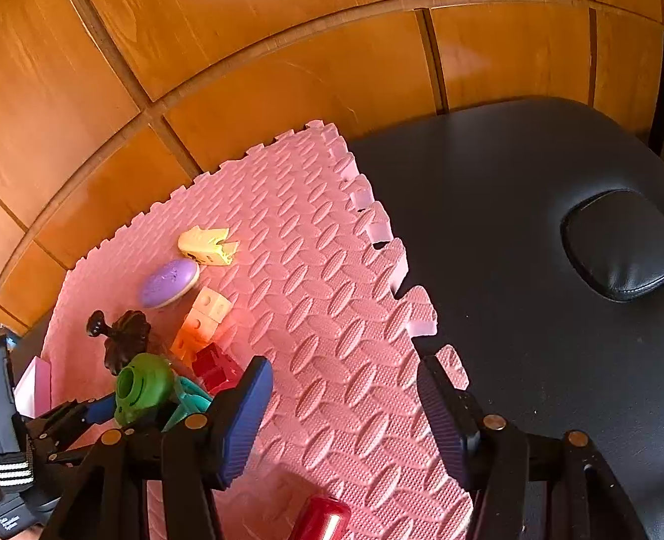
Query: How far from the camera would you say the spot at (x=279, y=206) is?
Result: 29.5 cm from the camera.
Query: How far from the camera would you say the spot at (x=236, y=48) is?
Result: 29.5 cm from the camera.
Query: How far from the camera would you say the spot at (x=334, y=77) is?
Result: 35.1 cm from the camera.
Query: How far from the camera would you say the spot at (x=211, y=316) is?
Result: 21.5 cm from the camera.
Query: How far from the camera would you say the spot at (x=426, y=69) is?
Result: 35.4 cm from the camera.
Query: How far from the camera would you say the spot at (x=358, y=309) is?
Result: 19.9 cm from the camera.
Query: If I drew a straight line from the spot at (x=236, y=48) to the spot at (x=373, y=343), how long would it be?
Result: About 37.0 cm.
